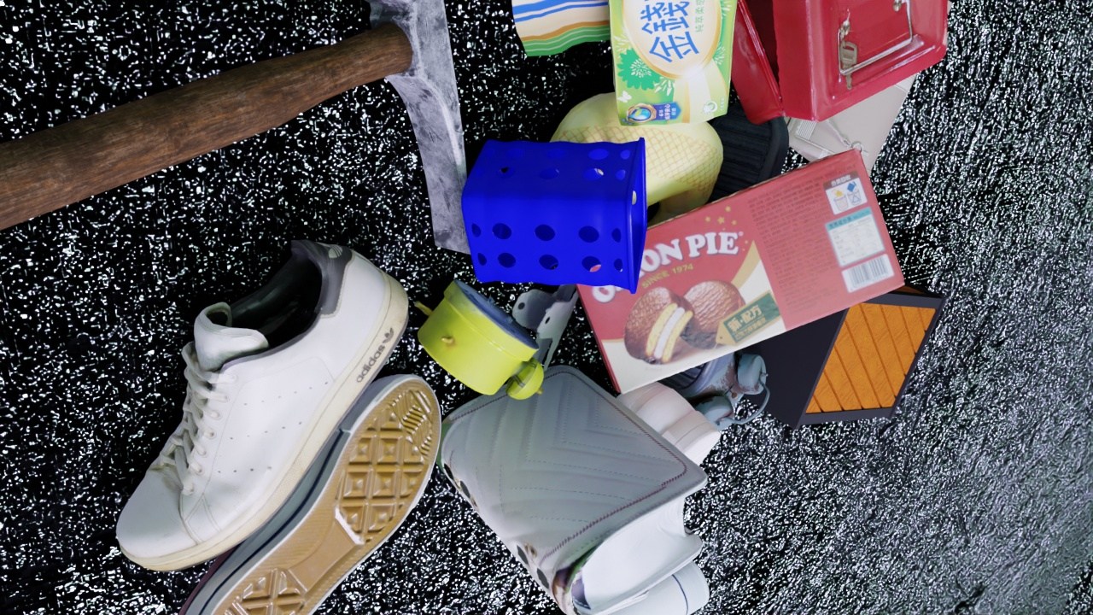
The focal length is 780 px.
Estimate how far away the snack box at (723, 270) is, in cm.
62.0
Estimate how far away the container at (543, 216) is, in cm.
54.7
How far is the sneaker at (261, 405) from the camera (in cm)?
49.1
